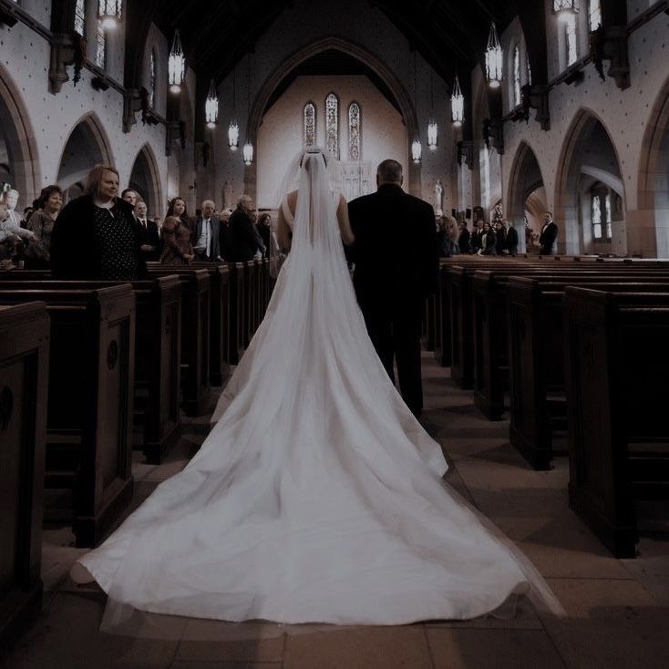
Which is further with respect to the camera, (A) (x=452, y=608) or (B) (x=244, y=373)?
(B) (x=244, y=373)

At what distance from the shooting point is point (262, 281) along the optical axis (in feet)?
28.7

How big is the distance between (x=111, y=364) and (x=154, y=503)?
0.57 meters

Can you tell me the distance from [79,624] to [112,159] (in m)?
12.9

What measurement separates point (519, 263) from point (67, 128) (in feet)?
29.8

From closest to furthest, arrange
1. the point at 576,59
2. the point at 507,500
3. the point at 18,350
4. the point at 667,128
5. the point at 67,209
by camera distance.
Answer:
the point at 18,350 < the point at 507,500 < the point at 67,209 < the point at 667,128 < the point at 576,59

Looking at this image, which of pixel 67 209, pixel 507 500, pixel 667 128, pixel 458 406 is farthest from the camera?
pixel 667 128

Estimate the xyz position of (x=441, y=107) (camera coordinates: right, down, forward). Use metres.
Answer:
(3.59, -7.62, 20.70)

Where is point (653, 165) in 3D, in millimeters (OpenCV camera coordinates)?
(5211, -2766, 10102)

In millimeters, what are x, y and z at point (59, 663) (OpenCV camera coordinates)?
(-670, 803, 1505)

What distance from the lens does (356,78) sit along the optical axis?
75.9 ft

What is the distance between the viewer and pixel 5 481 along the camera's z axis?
1.59 metres

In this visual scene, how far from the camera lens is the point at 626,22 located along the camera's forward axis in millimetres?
10203

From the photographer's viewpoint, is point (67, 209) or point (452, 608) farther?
point (67, 209)

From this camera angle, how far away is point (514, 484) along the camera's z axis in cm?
277

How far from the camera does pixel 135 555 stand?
1841mm

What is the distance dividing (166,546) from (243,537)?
24cm

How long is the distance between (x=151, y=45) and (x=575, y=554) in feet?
53.9

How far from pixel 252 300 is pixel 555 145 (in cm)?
944

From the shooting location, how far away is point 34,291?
2.40 meters

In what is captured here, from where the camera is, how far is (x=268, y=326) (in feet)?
10.2

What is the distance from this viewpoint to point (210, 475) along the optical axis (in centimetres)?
241

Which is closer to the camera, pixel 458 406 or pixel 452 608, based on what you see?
pixel 452 608
